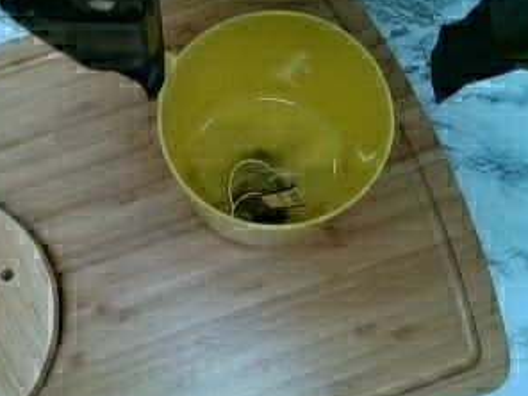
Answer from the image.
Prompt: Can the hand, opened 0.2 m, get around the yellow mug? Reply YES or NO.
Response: YES

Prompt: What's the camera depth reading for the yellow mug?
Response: 0.316 m

